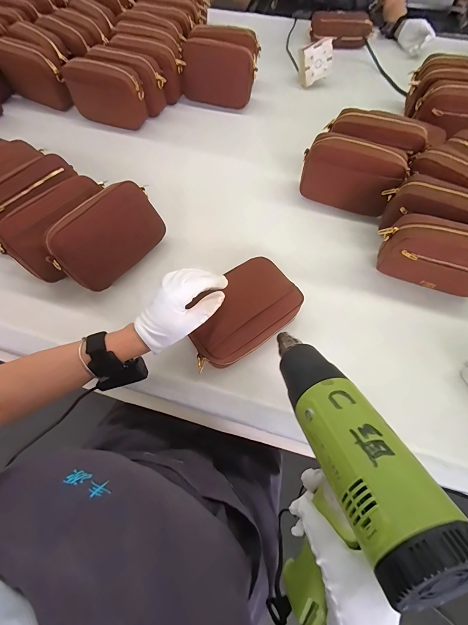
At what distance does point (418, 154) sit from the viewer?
0.545 meters

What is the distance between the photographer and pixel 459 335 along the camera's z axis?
19.36 inches

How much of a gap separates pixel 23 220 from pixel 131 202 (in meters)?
0.176

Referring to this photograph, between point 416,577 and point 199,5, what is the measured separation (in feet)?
4.279

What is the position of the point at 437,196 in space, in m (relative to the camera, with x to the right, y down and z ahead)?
(0.343, -0.195, 0.476)

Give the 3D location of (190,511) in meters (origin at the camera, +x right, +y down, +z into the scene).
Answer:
(-0.040, 0.185, 0.262)

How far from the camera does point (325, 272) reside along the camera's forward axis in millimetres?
578

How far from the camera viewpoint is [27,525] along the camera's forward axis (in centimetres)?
18.5

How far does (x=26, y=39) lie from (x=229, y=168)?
0.625 m

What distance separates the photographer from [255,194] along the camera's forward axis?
2.143ft

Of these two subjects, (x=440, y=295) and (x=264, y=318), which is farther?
(x=440, y=295)

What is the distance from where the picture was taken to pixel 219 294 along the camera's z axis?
37.9 centimetres

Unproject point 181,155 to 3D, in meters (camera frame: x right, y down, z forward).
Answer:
(-0.128, -0.383, 0.688)

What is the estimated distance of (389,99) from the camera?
0.782 metres

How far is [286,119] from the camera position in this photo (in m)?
0.780

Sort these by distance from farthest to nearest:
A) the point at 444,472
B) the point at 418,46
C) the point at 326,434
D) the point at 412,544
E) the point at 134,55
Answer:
1. the point at 418,46
2. the point at 134,55
3. the point at 444,472
4. the point at 326,434
5. the point at 412,544

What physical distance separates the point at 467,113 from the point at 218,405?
2.643ft

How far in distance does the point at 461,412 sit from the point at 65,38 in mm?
1200

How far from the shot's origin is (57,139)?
2.327 feet

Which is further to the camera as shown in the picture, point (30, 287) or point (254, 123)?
point (254, 123)

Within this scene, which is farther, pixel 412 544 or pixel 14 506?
pixel 14 506

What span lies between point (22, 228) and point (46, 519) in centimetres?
45.0

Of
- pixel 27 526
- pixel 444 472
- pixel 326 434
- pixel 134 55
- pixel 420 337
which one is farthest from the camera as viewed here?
pixel 134 55
